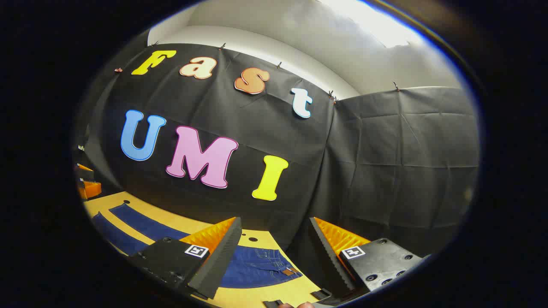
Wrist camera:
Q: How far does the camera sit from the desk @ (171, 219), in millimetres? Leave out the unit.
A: 539
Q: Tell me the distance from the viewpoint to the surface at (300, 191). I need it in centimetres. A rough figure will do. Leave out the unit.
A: 84
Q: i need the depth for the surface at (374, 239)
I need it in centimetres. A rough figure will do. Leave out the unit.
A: 44
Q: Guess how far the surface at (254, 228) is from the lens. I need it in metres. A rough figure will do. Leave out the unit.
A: 0.78
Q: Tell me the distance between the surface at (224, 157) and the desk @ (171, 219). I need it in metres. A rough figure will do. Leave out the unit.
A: 0.54
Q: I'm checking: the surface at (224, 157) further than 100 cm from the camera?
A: no
